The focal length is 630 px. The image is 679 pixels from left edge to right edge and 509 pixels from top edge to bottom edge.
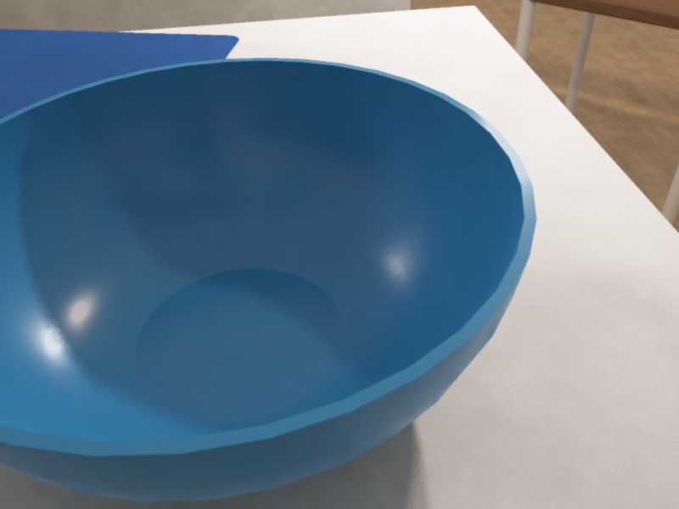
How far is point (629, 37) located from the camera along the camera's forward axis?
2.240 meters

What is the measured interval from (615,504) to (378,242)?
113 millimetres

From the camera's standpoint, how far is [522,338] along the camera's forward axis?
0.216 m

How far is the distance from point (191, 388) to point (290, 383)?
0.031 metres

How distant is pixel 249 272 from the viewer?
24.1 centimetres

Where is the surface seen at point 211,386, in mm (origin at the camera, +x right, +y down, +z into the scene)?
(-40, 41, 199)

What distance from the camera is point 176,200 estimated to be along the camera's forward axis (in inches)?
9.83

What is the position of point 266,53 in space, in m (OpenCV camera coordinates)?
(-0.049, -0.134, 0.421)

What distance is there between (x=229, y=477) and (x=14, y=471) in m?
0.099

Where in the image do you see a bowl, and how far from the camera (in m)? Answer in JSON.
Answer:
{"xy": [243, 271], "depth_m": 0.241}

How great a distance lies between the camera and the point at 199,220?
251mm

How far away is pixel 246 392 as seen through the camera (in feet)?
0.644

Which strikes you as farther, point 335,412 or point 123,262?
point 123,262

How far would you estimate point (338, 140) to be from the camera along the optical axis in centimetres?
24.7

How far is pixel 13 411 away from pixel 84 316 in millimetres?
54

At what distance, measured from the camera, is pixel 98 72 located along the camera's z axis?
0.403 metres

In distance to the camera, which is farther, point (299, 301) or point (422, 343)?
point (299, 301)

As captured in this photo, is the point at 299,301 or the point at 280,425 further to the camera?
the point at 299,301
